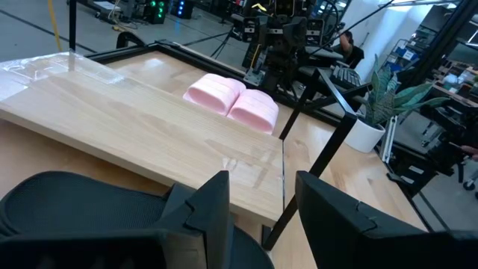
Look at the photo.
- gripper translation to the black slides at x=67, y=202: Left 158 millimeters, down 66 millimeters, forward 75 millimeters.
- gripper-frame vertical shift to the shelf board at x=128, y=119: Down 27 millimeters.
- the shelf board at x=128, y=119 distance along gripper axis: 195 millimeters.
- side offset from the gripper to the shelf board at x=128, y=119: Left 153 millimeters.
